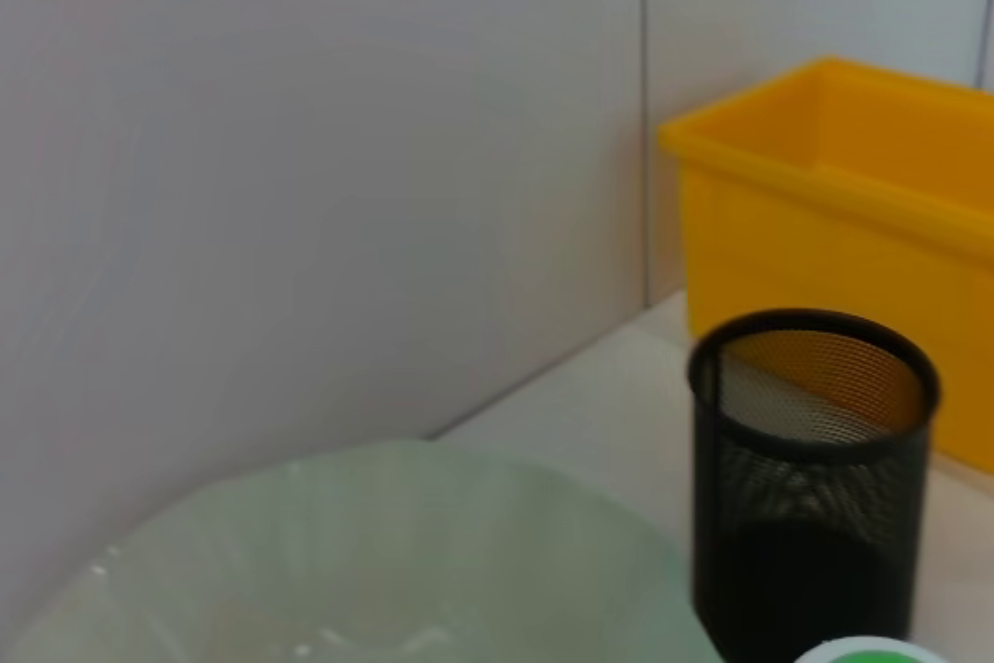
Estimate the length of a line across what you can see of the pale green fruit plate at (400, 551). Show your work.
Physical size ≈ 18.7 cm
Edge pixels: (107, 552), (675, 552)
Size in the image = 675 - 107 = 568 px
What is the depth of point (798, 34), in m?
0.656
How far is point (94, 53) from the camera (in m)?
0.347
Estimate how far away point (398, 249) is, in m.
0.465
